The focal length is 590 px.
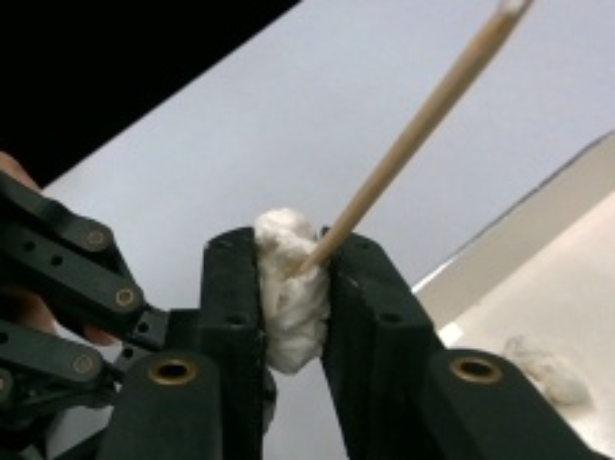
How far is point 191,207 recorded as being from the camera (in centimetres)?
34.2

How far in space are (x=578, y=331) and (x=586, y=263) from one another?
0.086 feet

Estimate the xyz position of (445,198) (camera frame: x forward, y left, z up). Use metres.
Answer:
(0.253, -0.056, 0.013)

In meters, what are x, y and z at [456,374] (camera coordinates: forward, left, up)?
(0.072, -0.017, -0.017)

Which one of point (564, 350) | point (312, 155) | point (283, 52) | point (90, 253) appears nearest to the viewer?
point (90, 253)

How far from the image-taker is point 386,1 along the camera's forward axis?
41.3 cm

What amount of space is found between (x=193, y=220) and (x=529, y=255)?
18.5 centimetres

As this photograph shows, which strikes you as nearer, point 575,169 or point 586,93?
point 575,169

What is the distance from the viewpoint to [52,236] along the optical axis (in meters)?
0.16

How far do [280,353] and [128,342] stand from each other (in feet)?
0.24

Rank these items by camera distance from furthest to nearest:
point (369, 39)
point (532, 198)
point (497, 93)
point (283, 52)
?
point (283, 52), point (369, 39), point (497, 93), point (532, 198)

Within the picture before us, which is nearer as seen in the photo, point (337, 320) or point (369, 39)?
point (337, 320)

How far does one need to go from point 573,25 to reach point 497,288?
0.16m

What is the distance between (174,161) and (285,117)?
0.277 feet

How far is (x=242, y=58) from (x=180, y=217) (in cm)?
18.0

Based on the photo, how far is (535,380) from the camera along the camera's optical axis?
166 mm

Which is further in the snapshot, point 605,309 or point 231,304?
point 605,309

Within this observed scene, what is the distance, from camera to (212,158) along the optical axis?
0.37 meters

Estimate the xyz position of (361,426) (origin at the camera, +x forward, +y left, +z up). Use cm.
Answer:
(8.3, -0.7, -2.8)

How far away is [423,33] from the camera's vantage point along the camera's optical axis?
1.175 feet

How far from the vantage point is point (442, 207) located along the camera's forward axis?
0.25 meters

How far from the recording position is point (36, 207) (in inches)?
6.31

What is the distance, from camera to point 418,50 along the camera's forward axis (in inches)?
13.66
